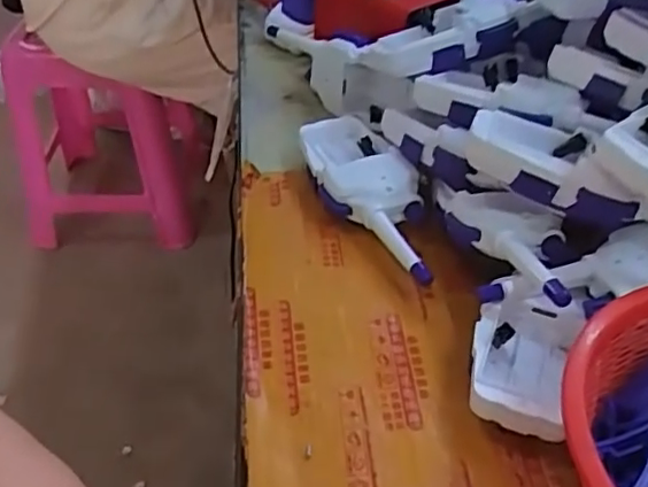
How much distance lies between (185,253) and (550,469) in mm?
1239

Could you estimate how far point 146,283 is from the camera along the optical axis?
1.557m

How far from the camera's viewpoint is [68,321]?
165.3 centimetres

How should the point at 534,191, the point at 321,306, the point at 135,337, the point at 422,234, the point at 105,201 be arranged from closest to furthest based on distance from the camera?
1. the point at 534,191
2. the point at 321,306
3. the point at 422,234
4. the point at 105,201
5. the point at 135,337

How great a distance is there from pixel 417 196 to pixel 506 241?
0.283 feet

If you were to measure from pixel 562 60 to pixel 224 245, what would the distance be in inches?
41.27

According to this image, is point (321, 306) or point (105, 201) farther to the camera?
point (105, 201)

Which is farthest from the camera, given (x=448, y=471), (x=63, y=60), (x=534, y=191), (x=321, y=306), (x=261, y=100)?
(x=63, y=60)

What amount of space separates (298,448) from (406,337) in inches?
3.64

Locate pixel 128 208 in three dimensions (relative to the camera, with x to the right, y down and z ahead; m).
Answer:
(-0.423, -0.076, 1.474)

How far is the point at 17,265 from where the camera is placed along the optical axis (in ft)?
5.445

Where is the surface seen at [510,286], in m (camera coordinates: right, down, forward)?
(0.100, 0.023, 0.367)

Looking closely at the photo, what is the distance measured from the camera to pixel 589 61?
435 mm

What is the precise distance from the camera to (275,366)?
37.9cm

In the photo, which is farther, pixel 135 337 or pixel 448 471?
pixel 135 337

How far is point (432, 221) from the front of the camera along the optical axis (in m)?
0.457

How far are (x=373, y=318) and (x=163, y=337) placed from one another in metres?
1.283

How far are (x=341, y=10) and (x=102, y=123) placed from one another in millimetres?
1207

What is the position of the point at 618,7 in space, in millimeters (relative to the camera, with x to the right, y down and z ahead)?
(174, -140, 404)

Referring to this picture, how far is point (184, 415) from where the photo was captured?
1.329m

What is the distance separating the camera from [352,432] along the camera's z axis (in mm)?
348

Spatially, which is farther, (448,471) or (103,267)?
(103,267)

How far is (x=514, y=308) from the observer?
1.223 ft
